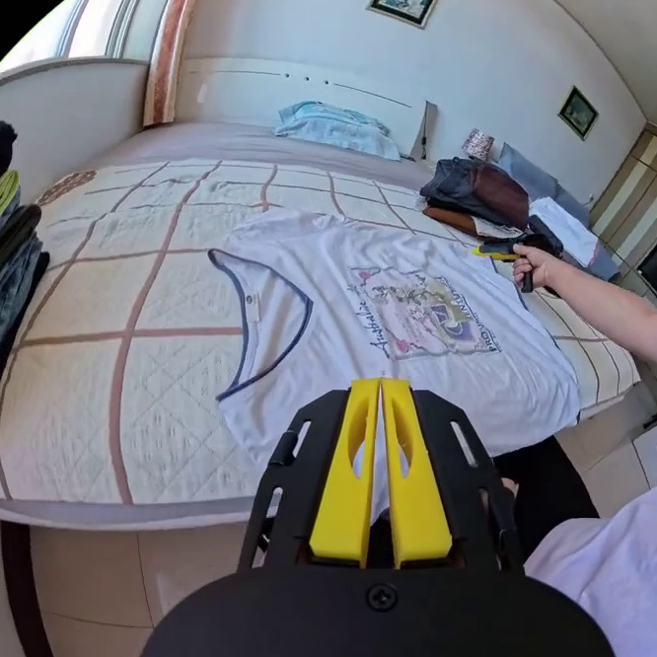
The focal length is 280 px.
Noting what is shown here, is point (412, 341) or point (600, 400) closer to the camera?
point (412, 341)

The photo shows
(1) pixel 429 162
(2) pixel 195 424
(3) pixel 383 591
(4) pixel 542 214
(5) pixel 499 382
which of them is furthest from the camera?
(1) pixel 429 162

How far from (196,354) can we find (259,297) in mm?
109

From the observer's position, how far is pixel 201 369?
265 mm

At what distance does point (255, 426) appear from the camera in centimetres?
24.5

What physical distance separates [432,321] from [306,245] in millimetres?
245

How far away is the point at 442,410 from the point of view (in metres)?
0.093

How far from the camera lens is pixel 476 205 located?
73.4 cm

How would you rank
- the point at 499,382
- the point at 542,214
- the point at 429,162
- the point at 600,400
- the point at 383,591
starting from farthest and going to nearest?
the point at 429,162 → the point at 542,214 → the point at 600,400 → the point at 499,382 → the point at 383,591

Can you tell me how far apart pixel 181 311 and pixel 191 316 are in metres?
0.018

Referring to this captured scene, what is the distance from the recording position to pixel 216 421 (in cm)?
23.9

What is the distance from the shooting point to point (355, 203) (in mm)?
717

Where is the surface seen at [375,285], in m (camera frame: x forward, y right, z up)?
(0.419, 0.070, 0.067)

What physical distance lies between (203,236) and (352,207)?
39.1cm

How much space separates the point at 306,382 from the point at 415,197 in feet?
3.120

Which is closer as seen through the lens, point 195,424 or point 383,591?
point 383,591

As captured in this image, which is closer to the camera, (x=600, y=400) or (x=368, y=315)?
(x=368, y=315)

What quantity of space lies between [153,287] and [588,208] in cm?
440.0

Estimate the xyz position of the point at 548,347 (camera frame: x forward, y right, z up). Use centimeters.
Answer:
(44.4, 44.0, -1.9)

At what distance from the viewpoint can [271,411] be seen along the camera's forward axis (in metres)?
0.255

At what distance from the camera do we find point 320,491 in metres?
0.068

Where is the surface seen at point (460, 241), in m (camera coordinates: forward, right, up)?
(0.731, 0.367, 0.266)

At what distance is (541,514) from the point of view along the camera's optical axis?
0.311 metres
